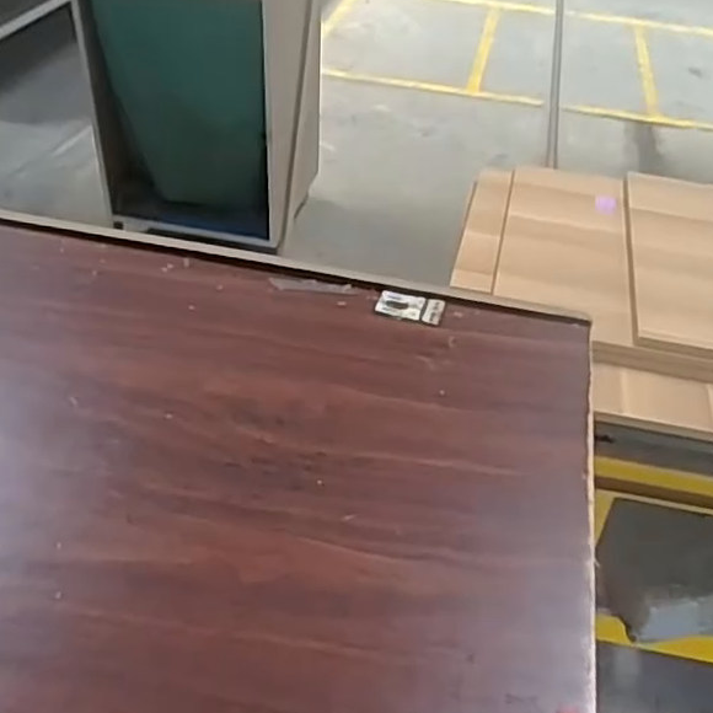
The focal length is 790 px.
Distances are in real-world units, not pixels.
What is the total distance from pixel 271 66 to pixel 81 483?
1.560 metres

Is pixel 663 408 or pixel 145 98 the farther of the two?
pixel 145 98

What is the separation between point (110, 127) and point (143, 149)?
107mm

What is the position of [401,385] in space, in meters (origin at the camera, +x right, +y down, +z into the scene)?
(0.048, 0.029, 0.831)

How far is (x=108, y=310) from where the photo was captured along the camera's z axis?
90.7cm

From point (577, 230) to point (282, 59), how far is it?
41.46 inches

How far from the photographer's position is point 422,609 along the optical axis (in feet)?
2.090

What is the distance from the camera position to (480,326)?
89.0cm

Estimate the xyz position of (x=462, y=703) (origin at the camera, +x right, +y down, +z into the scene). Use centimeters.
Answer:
(7.8, 25.1, 58.6)

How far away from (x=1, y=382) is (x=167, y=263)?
0.786 feet

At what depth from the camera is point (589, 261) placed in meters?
1.351

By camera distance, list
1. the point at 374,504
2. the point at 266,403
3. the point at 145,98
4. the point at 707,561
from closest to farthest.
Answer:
the point at 374,504, the point at 266,403, the point at 707,561, the point at 145,98

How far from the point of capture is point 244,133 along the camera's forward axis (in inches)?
85.31

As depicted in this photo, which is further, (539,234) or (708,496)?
(539,234)

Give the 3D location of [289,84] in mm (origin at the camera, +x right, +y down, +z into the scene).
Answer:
(-185, -754, 2153)

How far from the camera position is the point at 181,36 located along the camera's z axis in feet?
6.709

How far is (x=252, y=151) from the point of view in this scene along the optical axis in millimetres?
2192

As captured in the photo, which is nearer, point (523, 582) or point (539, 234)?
point (523, 582)

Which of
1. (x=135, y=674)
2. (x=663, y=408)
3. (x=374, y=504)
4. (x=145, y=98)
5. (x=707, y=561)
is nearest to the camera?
(x=135, y=674)

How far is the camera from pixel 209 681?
0.592 metres

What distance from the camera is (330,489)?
72.7cm

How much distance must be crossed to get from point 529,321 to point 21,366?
54.5 cm

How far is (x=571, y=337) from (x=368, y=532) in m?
0.338
